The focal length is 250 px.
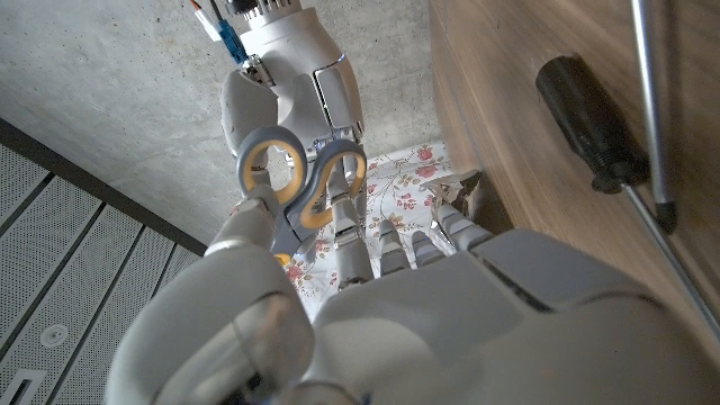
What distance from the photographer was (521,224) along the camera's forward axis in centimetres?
29.8

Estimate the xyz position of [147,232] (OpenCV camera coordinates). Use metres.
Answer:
(-1.123, 0.120, 1.361)

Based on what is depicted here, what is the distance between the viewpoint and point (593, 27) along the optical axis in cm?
14.5

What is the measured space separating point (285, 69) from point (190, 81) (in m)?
0.849

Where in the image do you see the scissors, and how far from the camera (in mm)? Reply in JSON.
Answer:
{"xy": [302, 181], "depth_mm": 180}

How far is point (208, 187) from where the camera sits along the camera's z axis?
1238mm

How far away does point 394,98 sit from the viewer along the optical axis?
878 millimetres

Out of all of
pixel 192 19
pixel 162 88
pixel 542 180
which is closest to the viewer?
pixel 542 180

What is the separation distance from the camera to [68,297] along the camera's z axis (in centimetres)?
102.7

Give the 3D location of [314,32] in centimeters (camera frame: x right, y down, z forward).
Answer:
(-3.0, -12.2, 18.9)

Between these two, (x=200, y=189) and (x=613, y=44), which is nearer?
(x=613, y=44)

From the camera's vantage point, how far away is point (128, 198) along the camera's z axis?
51.06 inches

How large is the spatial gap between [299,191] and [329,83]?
0.083 m

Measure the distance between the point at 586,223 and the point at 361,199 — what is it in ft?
0.561

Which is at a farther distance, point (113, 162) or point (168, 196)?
point (168, 196)

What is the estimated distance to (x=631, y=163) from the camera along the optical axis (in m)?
0.125

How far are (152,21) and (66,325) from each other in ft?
3.725

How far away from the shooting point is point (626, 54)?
128mm
